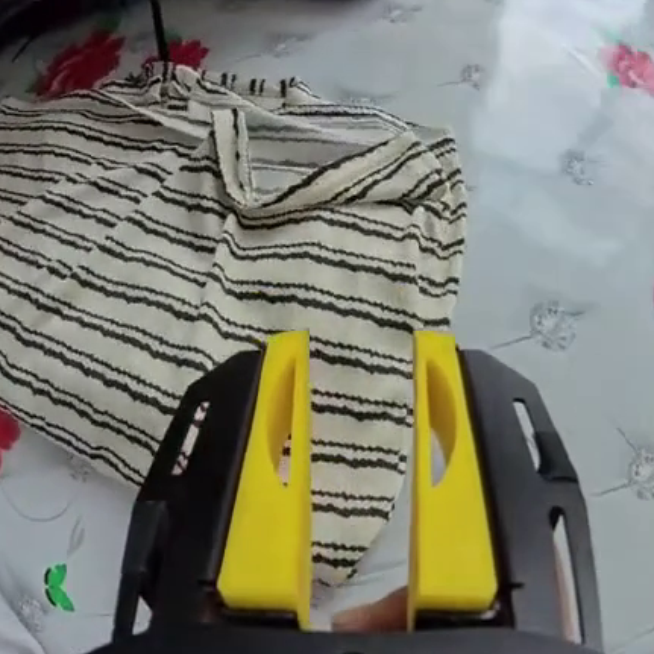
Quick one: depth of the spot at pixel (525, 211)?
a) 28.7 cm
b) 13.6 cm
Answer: a) 28.7 cm
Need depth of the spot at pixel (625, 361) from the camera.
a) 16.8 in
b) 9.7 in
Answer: b) 9.7 in
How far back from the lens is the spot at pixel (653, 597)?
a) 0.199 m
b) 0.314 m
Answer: a) 0.199 m
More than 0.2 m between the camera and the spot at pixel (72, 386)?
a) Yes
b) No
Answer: a) Yes
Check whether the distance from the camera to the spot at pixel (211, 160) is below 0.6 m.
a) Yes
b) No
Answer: a) Yes
